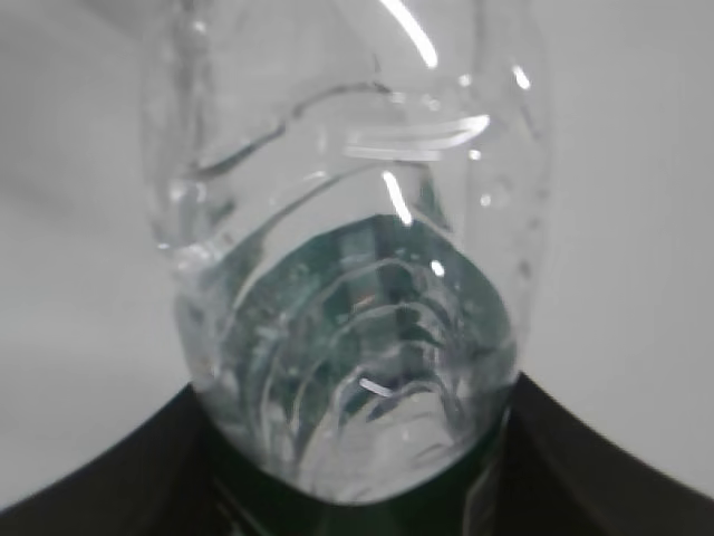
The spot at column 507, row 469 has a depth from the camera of 91mm.
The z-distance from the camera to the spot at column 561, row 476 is 71mm.
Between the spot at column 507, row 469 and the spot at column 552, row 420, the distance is 12mm.
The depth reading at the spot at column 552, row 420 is 86mm.
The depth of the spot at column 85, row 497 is 66mm.
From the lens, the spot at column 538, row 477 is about 76mm away.
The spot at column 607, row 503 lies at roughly 64mm from the camera.
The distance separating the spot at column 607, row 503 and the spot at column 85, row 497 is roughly 62mm.
